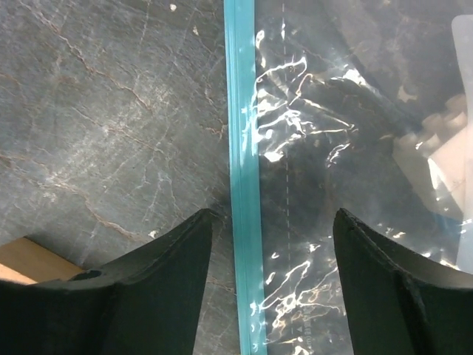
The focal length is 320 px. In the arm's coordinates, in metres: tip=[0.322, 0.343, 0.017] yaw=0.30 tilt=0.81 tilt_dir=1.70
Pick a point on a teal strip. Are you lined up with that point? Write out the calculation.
Teal strip: at (254, 299)
Where the gripper would land if lowered straight down: (269, 210)
Gap right in the image: about -0.008 m
Gap up in the image: about -0.046 m
Image right, in the arm's axes = (cos(yaw), sin(yaw)) = (cos(0.30), sin(0.30)) = (0.955, 0.296)
Image up, in the arm's axes = (-sin(yaw), cos(yaw)) = (-0.296, 0.955)
Move = gap right * image right + gap up * image up = -0.008 * (0.955, 0.296) + (-0.046) * (-0.296, 0.955) = (0.006, -0.046) m
New position = tip + move = (0.322, 0.343) + (0.006, -0.046) = (0.328, 0.297) m
Length of the move = sqrt(0.006^2 + (-0.046)^2) = 0.046 m
Lined up (within 0.02 m)? 0.046 >= 0.02, so no
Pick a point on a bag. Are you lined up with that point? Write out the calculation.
Bag: at (411, 103)
Where the gripper would land if lowered straight down: (269, 210)
Gap right in the image: about 0.073 m
Gap up in the image: about 0.054 m
Image right, in the arm's axes = (cos(yaw), sin(yaw)) = (cos(0.30), sin(0.30)) = (0.955, 0.296)
Image up, in the arm's axes = (-sin(yaw), cos(yaw)) = (-0.296, 0.955)
Move = gap right * image right + gap up * image up = 0.073 * (0.955, 0.296) + 0.054 * (-0.296, 0.955) = (0.054, 0.073) m
New position = tip + move = (0.322, 0.343) + (0.054, 0.073) = (0.376, 0.416) m
Length of the move = sqrt(0.054^2 + 0.073^2) = 0.091 m
Lined up (within 0.02 m)? 0.091 >= 0.02, so no
